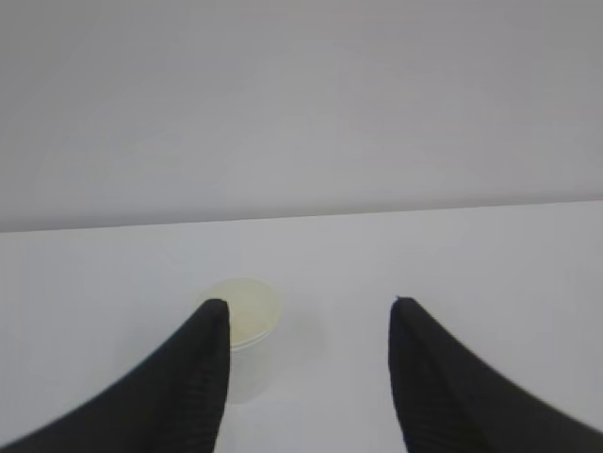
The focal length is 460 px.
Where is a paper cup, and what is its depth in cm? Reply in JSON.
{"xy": [248, 325], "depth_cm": 36.2}
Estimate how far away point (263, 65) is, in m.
0.50
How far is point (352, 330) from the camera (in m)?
0.46
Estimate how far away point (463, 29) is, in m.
0.51
